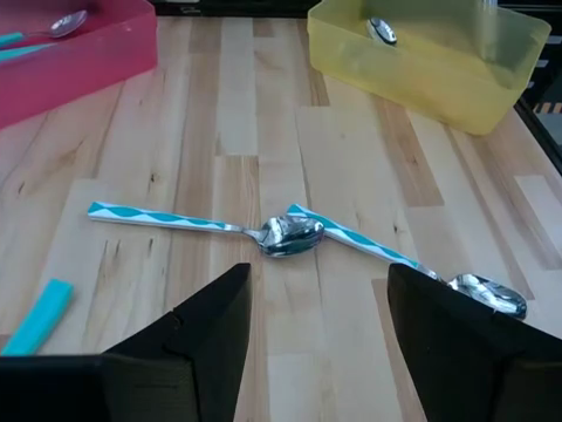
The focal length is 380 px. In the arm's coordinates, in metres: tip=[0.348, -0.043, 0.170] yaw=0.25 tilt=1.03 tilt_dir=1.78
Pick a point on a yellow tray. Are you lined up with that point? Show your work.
Yellow tray: at (465, 76)
Where the gripper would land if it went straight down: (285, 414)
Error right in the image ≈ 0.182 m
Error up in the image ≈ 0.302 m
Image right, in the arm's axes = (cos(yaw), sin(yaw)) = (cos(0.25), sin(0.25)) = (0.969, 0.247)
Image up, in the arm's axes = (-sin(yaw), cos(yaw)) = (-0.247, 0.969)
Move = error right × image right + error up × image up = 0.182 × (0.969, 0.247) + 0.302 × (-0.247, 0.969) = (0.102, 0.338) m
Target = tip + move = (0.348, -0.043) + (0.102, 0.338) = (0.450, 0.295) m
Distance to move = √(0.102² + 0.338²) = 0.353 m
Lined up (within 0.02 m)? 0.353 ≥ 0.02, so no
